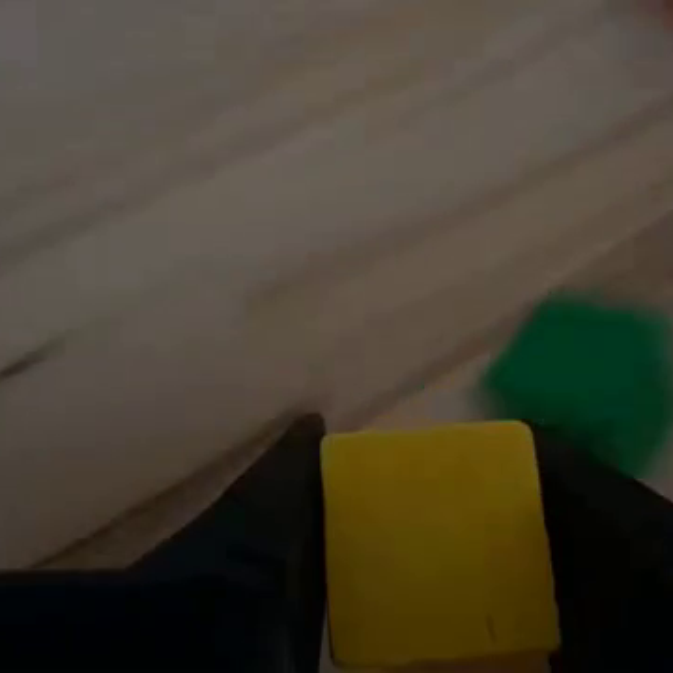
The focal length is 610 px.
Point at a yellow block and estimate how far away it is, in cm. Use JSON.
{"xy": [432, 539], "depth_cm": 7.8}
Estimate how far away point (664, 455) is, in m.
0.134
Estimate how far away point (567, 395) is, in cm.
13.7
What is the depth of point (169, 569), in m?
0.054
